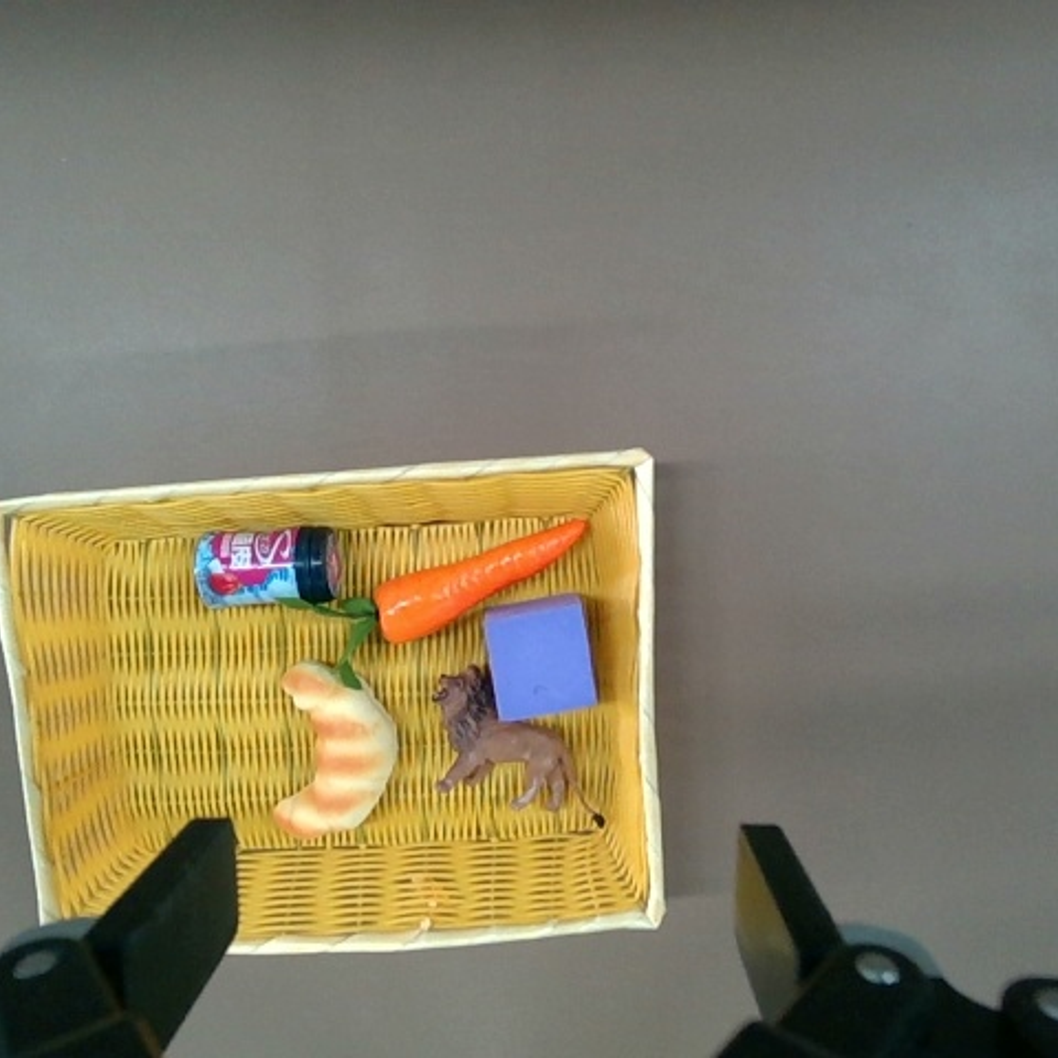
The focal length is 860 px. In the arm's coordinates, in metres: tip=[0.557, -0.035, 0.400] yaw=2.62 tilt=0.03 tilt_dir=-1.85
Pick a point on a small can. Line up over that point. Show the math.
Small can: pixel (278, 563)
Where the gripper would land: (534, 576)
Offset right in the image ≈ -0.152 m
Offset up in the image ≈ 0.014 m
Image right, in the arm's axes = (cos(yaw), sin(yaw)) = (cos(2.62), sin(2.62)) = (-0.867, 0.498)
Image up, in the arm's axes = (-sin(yaw), cos(yaw)) = (-0.498, -0.867)
Move = offset right × image right + offset up × image up = -0.152 × (-0.867, 0.498) + 0.014 × (-0.498, -0.867) = (0.125, -0.088) m
Goal = tip + move = (0.557, -0.035) + (0.125, -0.088) = (0.682, -0.123) m
Length of the move = √(0.125² + (-0.088)²) = 0.153 m
Lined up to begin with (within 0.02 m)? 0.153 ≥ 0.02, so no
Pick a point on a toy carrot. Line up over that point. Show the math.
Toy carrot: pixel (426, 600)
Where the gripper would land: (534, 576)
Offset right in the image ≈ -0.067 m
Offset up in the image ≈ -0.012 m
Image right, in the arm's axes = (cos(yaw), sin(yaw)) = (cos(2.62), sin(2.62)) = (-0.867, 0.498)
Image up, in the arm's axes = (-sin(yaw), cos(yaw)) = (-0.498, -0.867)
Move = offset right × image right + offset up × image up = -0.067 × (-0.867, 0.498) + (-0.012) × (-0.498, -0.867) = (0.064, -0.023) m
Goal = tip + move = (0.557, -0.035) + (0.064, -0.023) = (0.621, -0.058) m
Length of the move = √(0.064² + (-0.023)²) = 0.068 m
Lined up to begin with (within 0.02 m)? 0.068 ≥ 0.02, so no
